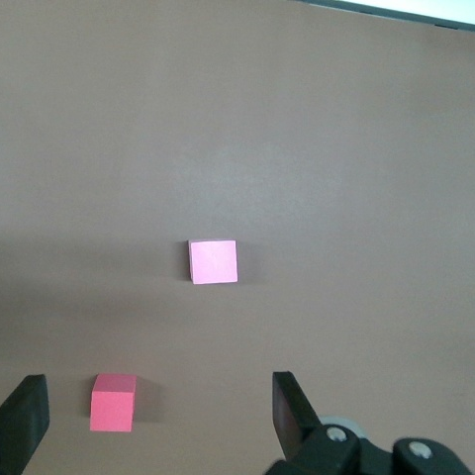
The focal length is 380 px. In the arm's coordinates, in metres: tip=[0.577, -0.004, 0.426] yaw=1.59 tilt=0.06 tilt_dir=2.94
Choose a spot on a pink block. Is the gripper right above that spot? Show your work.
Pink block: at (115, 390)
Where the gripper would land: (173, 262)
Gap right in the picture ≈ -0.086 m
Gap up in the picture ≈ -0.177 m
Picture right, in the arm's axes = (cos(yaw), sin(yaw)) = (cos(1.59), sin(1.59)) = (-0.019, 1.000)
Picture up, in the arm's axes = (-sin(yaw), cos(yaw)) = (-1.000, -0.019)
Move = gap right × picture right + gap up × picture up = -0.086 × (-0.019, 1.000) + (-0.177) × (-1.000, -0.019) = (0.179, -0.083) m
Goal = tip + move = (0.577, -0.004) + (0.179, -0.083) = (0.756, -0.087) m
Distance to move = √(0.179² + (-0.083)²) = 0.197 m
Lined up (within 0.02 m)? 0.197 ≥ 0.02, so no
